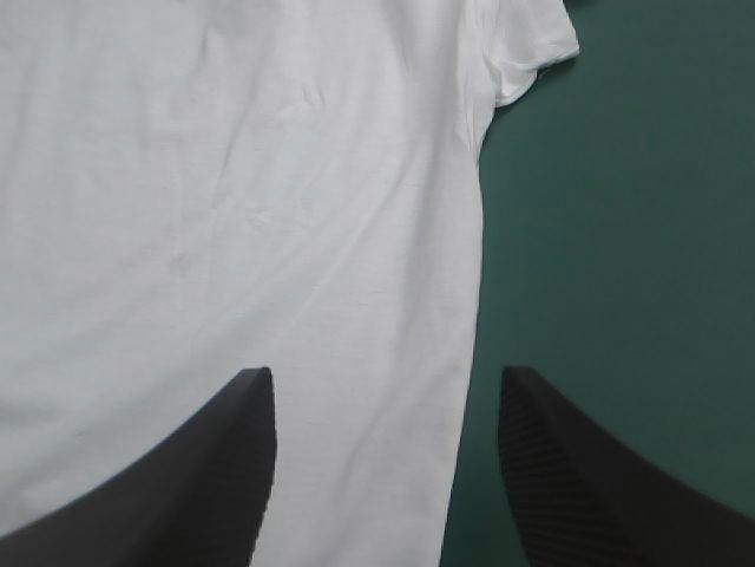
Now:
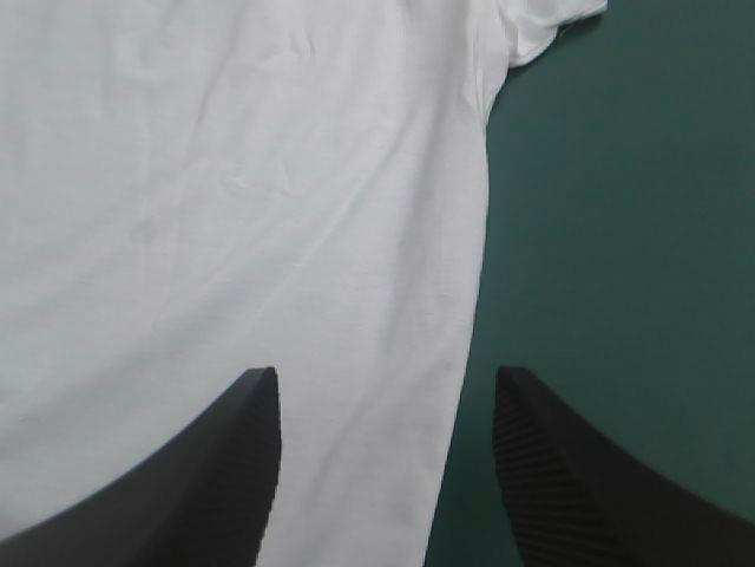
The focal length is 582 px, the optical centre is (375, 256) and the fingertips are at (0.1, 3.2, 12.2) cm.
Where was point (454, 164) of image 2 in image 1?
[452, 192]
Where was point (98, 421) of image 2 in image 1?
[146, 433]
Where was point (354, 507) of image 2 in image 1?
[377, 499]
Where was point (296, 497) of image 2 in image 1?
[325, 492]
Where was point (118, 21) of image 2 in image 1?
[150, 81]
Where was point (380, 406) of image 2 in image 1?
[396, 409]
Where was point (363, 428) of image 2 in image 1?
[382, 428]
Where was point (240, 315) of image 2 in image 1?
[267, 335]
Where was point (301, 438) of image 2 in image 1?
[327, 441]
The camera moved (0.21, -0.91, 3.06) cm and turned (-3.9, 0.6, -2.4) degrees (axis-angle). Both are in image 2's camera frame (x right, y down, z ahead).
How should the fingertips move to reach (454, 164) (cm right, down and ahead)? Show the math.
Match in image 1: (452, 192)
Lens distortion: small
With the camera's turn undone = (452, 192) rotated by (3.9, -0.6, 2.4) degrees = (450, 155)
Parallax in y = 155 - 164 = -9 px, too small to triangulate
Depth ≈ 25.8 cm
Right of the camera = (x - centre x) × depth / focal length = (454 - 375) × 25.8 / 582 = 3.5 cm
Down from the camera = (y - centre y) × depth / focal length = (164 - 256) × 25.8 / 582 = -4.1 cm
From the fingertips = (right, down, depth) - fingertips = (3.5, -4.1, 25.8) - (0.1, 3.2, 12.2) = (3.4, -7.3, 13.6) cm
Between the fingers? no
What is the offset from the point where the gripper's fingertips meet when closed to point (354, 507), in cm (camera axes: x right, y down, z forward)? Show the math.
Match in image 1: (377, 499)
Lens distortion: small
With the camera's turn undone = (377, 499) rotated by (3.9, -0.6, 2.4) degrees = (362, 453)
Parallax in y = 453 - 507 = -54 px
Pixels from centre = 453 - 256 = 197 px
Depth = (focal length × move down - pixels from centre × move ahead) / parallax = (582 × (-0.91) - 197 × 3.06) / (-54) = (-529.62 - 602.82) / (-54) = -1132.44 / (-54) = 21.0 cm
Right of the camera = (x - centre x) × depth / focal length = (354 - 375) × 21.0 / 582 = -0.8 cm
Down from the camera = (y - centre y) × depth / focal length = (507 - 256) × 21.0 / 582 = 9.1 cm
From the fingertips = (right, down, depth) - fingertips = (-0.8, 9.1, 21.0) - (0.1, 3.2, 12.2) = (-0.9, 5.9, 8.8) cm
Between the fingers? no
